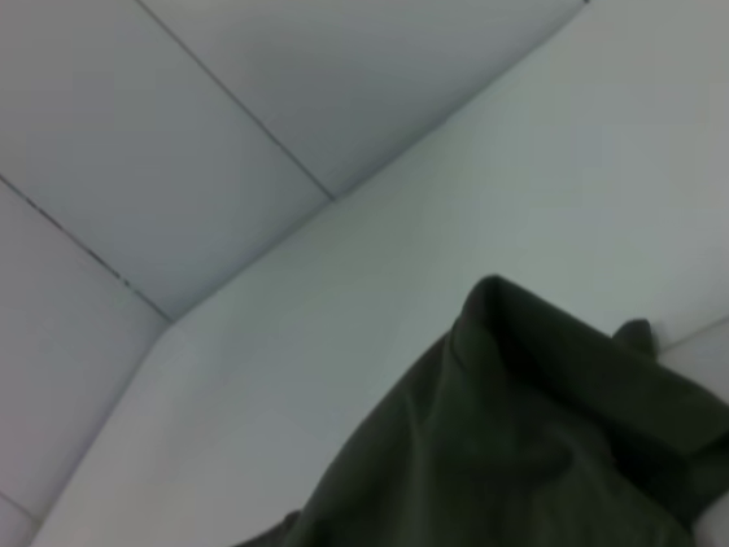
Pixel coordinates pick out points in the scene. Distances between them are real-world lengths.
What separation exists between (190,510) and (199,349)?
39.0cm

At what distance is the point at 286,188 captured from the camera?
105.2 centimetres

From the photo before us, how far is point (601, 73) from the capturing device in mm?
671

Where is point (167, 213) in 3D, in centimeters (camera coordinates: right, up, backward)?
(-28.1, 8.6, -112.8)

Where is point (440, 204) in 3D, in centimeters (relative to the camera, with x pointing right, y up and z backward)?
(7.1, 6.5, -73.1)

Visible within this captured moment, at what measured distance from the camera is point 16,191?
1173 mm

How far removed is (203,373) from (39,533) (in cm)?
27.2

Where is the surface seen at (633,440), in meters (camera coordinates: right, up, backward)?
(0.102, -0.063, -0.298)

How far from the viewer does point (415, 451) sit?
31.8 cm

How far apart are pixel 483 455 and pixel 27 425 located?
870 mm

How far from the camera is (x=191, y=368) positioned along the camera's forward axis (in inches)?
38.18

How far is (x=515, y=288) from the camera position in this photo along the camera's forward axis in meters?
0.318

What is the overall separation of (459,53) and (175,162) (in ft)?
1.376

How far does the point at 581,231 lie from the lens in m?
0.497

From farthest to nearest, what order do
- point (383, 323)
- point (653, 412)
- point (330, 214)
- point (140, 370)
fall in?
point (140, 370) → point (330, 214) → point (383, 323) → point (653, 412)

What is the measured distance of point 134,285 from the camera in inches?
48.51

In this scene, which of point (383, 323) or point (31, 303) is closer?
point (383, 323)

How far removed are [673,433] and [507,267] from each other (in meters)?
0.253

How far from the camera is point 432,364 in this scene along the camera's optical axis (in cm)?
32.6

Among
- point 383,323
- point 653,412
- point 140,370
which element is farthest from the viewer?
point 140,370

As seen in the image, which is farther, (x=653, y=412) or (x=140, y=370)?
(x=140, y=370)

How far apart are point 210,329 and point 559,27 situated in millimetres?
567
